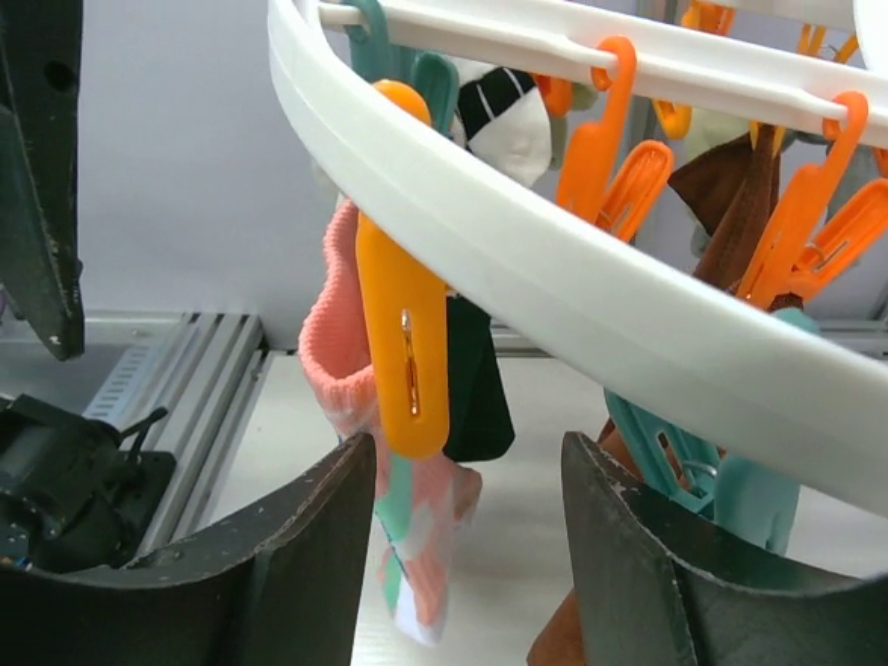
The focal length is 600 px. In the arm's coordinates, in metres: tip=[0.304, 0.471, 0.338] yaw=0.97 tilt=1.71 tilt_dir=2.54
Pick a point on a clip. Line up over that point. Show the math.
Clip: pixel (404, 298)
Going straight down, the gripper lands: below the picture
Offset right in the picture ≈ -0.015 m
Offset up in the picture ≈ 0.006 m
Picture right, in the arm's axes = (cos(yaw), sin(yaw)) = (cos(0.97), sin(0.97)) = (0.565, 0.825)
Picture up, in the arm's axes = (-sin(yaw), cos(yaw)) = (-0.825, 0.565)
Move = offset right · picture right + offset up · picture up = -0.015 · (0.565, 0.825) + 0.006 · (-0.825, 0.565) = (-0.013, -0.009) m
Target = tip + move = (0.304, 0.471) + (-0.013, -0.009) = (0.291, 0.462) m
Length of the move = √((-0.013)² + (-0.009)²) = 0.016 m
Lined up before moving (within 0.02 m)? 0.016 < 0.02, so yes
